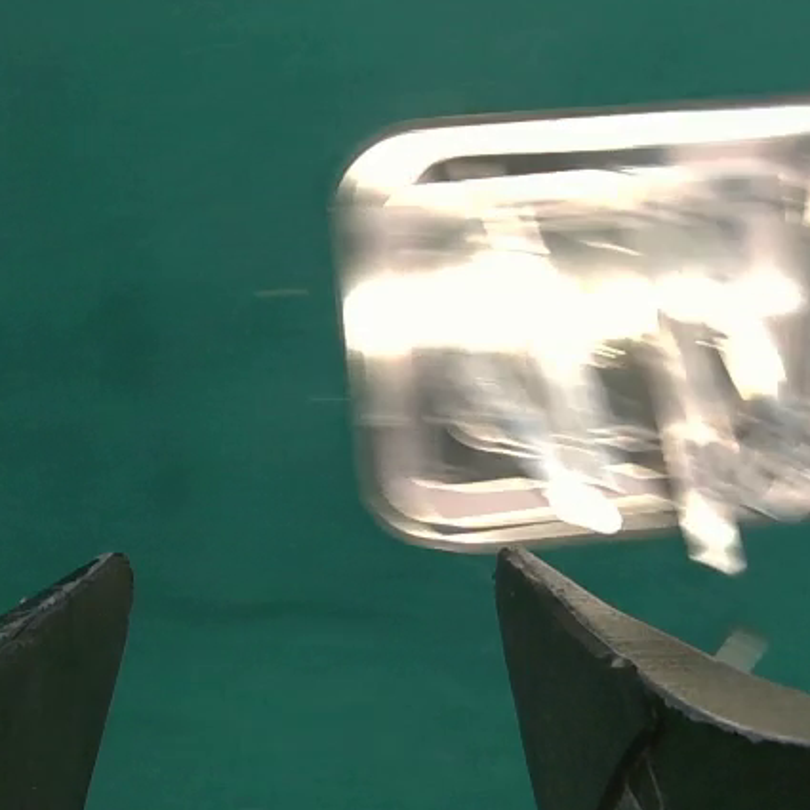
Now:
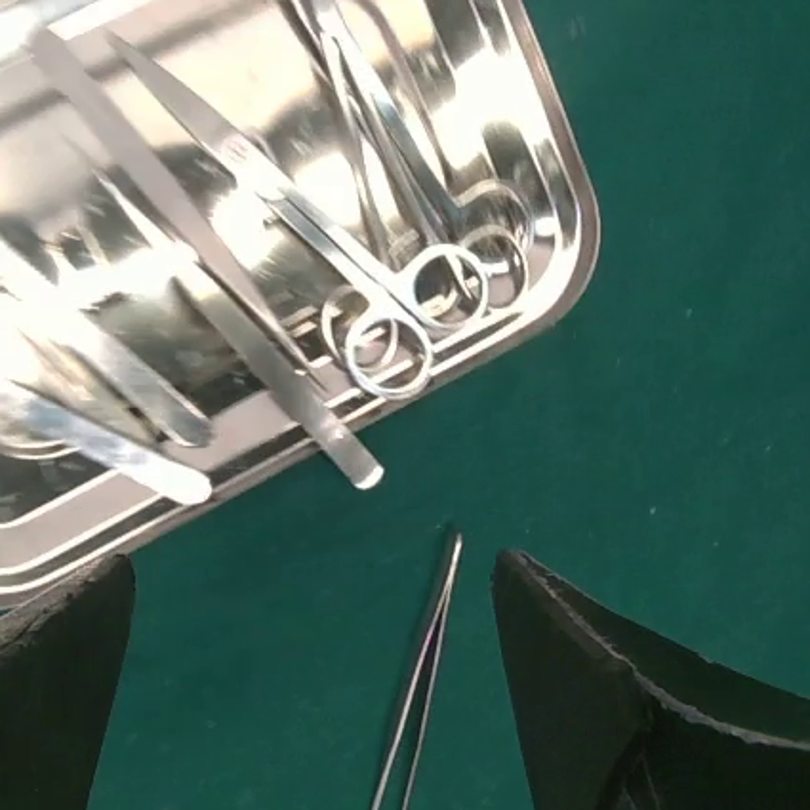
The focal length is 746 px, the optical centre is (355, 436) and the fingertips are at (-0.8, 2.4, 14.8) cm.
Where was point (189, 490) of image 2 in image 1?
[601, 523]
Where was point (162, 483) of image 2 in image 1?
[574, 508]
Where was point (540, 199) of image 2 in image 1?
out of view
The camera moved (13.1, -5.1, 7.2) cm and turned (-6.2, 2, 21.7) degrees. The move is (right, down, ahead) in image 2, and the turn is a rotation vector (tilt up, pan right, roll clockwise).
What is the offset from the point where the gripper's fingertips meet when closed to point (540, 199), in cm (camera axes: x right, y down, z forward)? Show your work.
Same point in image 1: out of view, so can't triangulate
Estimated depth ≈ 24.2 cm
Right of the camera = (x − centre x) × depth ÷ focal length = (540 − 355) × 24.2 ÷ 746 = 6.0 cm
Down from the camera = (y − centre y) × depth ÷ focal length = (199 − 436) × 24.2 ÷ 746 = -7.7 cm
From the fingertips = (right, down, depth) − fingertips = (6.0, -7.7, 24.2) − (-0.8, 2.4, 14.8) = (6.8, -10.1, 9.4) cm
Between the fingers? no
